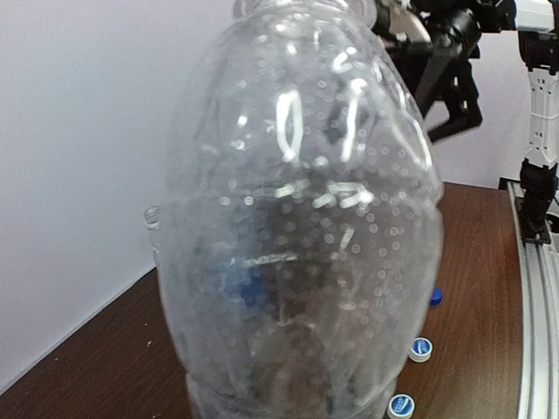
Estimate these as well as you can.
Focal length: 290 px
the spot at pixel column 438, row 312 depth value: 39 cm
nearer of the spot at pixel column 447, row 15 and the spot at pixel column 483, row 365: the spot at pixel column 447, row 15
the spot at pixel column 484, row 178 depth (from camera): 73 cm
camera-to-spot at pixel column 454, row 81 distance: 17 cm
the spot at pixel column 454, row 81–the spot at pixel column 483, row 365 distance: 34 cm
